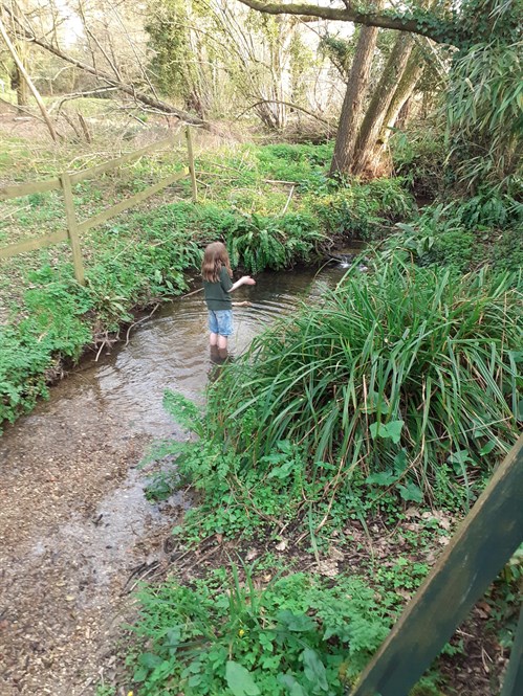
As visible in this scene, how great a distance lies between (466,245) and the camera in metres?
6.35

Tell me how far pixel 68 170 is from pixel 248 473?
9167 millimetres

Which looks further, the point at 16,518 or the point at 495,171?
the point at 495,171

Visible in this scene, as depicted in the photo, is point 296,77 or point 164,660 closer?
point 164,660

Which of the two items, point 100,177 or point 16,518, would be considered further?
point 100,177

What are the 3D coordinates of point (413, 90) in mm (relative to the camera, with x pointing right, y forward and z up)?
(3486, 10891, 5914)

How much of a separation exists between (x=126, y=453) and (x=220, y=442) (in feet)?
3.56

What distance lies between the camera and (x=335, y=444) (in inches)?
120

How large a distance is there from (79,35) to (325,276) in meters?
10.5

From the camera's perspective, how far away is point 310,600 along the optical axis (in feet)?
6.61

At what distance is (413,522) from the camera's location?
2580 millimetres

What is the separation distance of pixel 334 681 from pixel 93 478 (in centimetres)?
246

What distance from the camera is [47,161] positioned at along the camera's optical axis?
1049cm

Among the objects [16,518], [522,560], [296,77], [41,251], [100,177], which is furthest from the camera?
[296,77]

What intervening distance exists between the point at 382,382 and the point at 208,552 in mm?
1425

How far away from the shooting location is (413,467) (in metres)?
2.78

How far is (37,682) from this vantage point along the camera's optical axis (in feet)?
7.11

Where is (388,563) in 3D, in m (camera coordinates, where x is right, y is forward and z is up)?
(0.62, 2.33, -1.06)

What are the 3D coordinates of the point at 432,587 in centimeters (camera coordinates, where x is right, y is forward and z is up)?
(42, 116, -58)

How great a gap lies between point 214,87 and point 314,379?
14.8 m

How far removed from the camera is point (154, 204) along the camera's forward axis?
360 inches

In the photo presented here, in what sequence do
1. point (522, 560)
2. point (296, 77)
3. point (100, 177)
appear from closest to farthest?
point (522, 560) < point (100, 177) < point (296, 77)

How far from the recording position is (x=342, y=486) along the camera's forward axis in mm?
2803
